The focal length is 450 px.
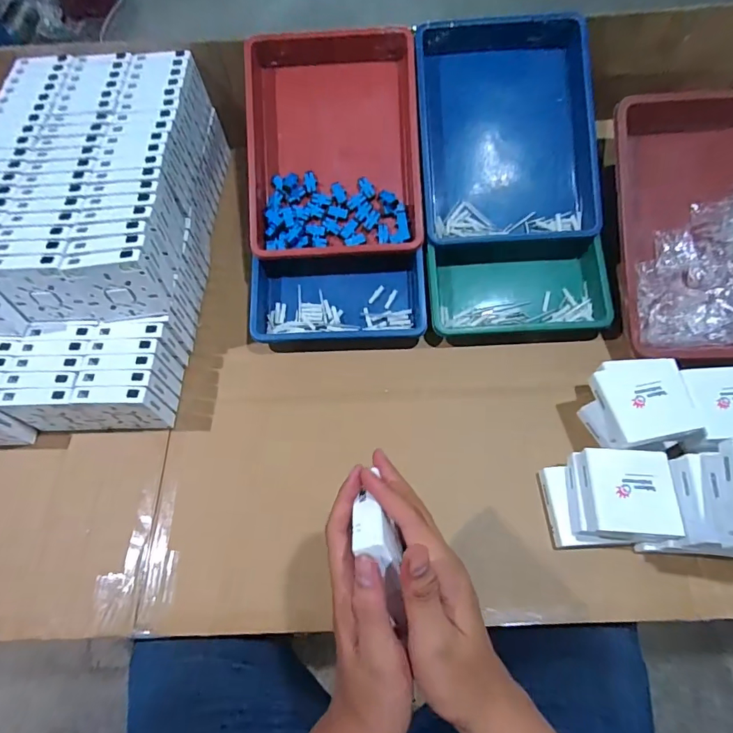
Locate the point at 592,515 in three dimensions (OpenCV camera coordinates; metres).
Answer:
(0.233, 0.153, 0.463)

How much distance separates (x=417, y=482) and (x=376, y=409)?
0.11 m

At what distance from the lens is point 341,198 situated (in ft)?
2.10

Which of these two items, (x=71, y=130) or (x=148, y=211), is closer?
(x=148, y=211)

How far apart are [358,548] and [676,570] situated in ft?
1.30

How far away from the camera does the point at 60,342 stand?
0.55 meters

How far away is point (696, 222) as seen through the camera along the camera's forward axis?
0.61 meters

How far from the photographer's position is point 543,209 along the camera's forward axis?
2.079 feet

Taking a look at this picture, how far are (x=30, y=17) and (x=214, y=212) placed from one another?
2138 millimetres

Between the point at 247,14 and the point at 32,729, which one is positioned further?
the point at 247,14

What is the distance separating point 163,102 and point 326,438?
1.636ft

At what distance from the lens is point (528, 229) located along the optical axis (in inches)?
24.95

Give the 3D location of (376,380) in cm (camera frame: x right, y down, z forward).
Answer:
(1.4, 2.0, 62.1)

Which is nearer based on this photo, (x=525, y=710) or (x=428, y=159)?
(x=525, y=710)

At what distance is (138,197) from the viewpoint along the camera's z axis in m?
0.53

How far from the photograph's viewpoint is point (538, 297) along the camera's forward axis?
2.077ft

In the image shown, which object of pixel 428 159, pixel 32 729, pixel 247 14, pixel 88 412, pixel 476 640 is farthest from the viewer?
pixel 247 14

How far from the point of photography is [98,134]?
22.81 inches

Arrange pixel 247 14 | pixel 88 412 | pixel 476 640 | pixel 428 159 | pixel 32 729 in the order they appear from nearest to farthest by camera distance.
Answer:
1. pixel 476 640
2. pixel 88 412
3. pixel 428 159
4. pixel 32 729
5. pixel 247 14

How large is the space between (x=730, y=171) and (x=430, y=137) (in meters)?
0.43

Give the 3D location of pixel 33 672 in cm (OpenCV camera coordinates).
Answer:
(-81.5, 75.0, 110.1)

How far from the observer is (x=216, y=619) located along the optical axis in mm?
496

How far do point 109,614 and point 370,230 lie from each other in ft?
1.86
